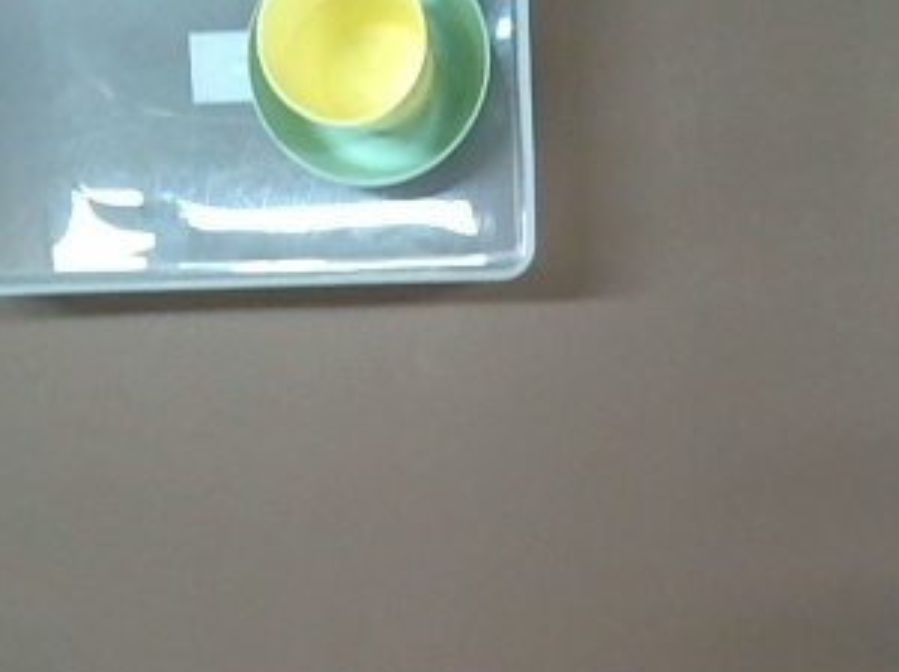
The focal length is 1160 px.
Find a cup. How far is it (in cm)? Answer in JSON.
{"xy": [341, 19], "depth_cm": 51.4}
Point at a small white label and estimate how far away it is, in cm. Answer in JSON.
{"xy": [222, 70], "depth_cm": 60.5}
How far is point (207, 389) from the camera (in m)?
0.629
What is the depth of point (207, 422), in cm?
63.1
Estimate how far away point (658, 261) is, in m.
0.606
